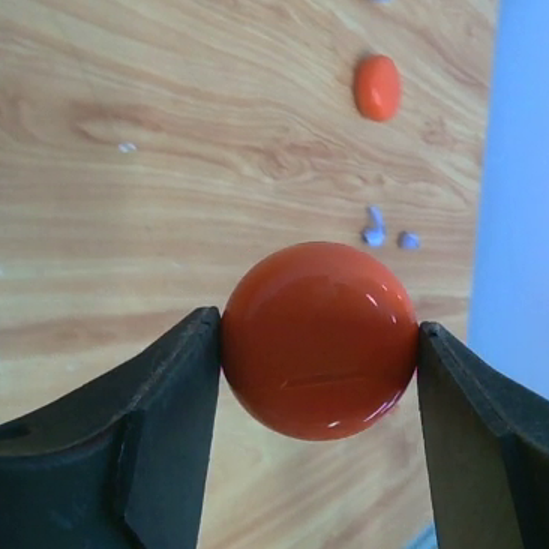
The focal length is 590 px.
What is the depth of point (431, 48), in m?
0.550
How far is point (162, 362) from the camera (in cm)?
10.7
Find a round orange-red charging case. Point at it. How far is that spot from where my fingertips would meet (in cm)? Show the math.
Where the fingertips would meet: at (316, 330), depth ~ 14.9 cm
Round orange-red charging case: at (320, 339), depth ~ 13.4 cm
Forward = object depth - fingertip depth = 13.4 - 14.9 = -1.5 cm
Right of the fingertips ~ 0.1 cm
Down from the fingertips ~ 0.0 cm
Straight-line distance = sqrt(forward**2 + right**2 + down**2) = sqrt((-1.5)**2 + 0.1**2 + 0.0**2) = 1.5 cm
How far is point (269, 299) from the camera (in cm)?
13.3
